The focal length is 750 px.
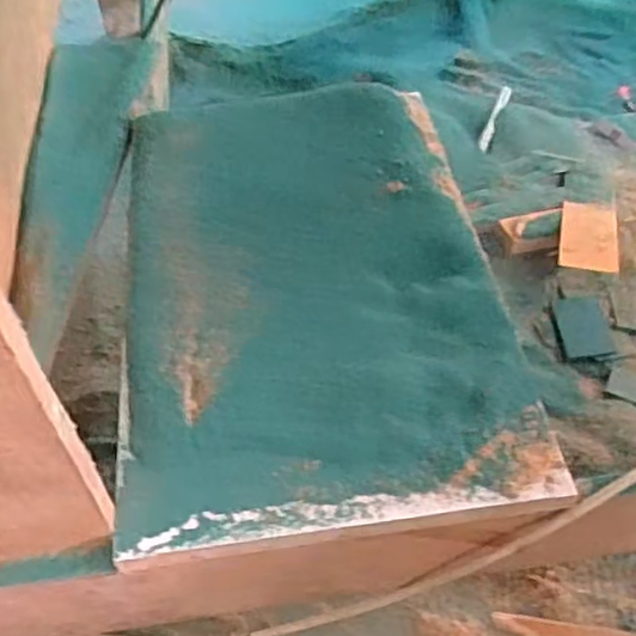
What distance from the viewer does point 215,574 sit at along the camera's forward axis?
1.595 ft

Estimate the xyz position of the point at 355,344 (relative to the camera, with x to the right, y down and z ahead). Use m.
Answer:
(0.027, 0.019, 0.530)

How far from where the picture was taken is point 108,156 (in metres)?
0.69

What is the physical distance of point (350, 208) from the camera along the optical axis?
603mm

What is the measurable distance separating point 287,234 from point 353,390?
153 mm

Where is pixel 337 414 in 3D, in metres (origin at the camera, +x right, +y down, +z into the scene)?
(0.013, 0.065, 0.498)

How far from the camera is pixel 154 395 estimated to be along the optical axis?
51.1cm

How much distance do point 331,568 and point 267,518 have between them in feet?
0.32

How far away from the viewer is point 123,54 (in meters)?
0.82

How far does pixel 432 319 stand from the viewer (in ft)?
1.78

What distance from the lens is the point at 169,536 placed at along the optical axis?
44.8 centimetres

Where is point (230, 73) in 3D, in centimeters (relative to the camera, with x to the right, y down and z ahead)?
(-13.0, -36.2, 111.5)

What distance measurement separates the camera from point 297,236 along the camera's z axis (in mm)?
594

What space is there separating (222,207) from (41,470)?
0.30 m

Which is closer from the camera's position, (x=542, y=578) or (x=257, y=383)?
(x=257, y=383)

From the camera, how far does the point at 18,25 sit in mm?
694

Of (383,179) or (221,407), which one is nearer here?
(221,407)

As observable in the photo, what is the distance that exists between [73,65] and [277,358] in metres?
0.46

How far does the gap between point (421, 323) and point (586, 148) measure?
50.9 cm

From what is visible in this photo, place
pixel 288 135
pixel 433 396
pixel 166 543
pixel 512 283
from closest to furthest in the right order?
pixel 166 543
pixel 433 396
pixel 288 135
pixel 512 283

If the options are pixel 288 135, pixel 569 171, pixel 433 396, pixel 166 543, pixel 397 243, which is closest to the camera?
pixel 166 543

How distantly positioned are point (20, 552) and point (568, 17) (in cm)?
110.0

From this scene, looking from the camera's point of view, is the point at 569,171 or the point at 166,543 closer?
the point at 166,543
